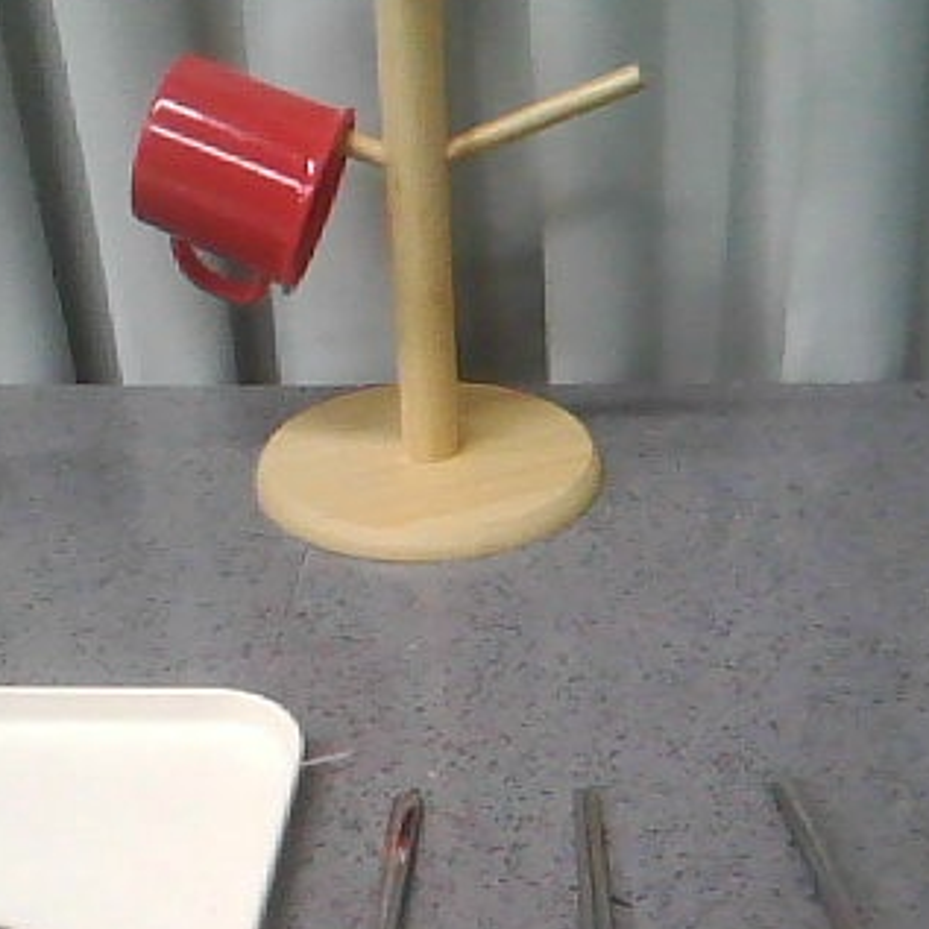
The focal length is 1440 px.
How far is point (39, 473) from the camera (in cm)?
64.6
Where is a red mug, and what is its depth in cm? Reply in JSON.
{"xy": [241, 159], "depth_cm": 54.6}
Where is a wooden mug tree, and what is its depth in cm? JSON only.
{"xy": [429, 467], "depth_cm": 61.7}
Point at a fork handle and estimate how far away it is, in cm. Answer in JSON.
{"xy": [402, 822], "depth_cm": 44.3}
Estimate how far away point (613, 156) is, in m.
0.659
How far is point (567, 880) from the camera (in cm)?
42.1
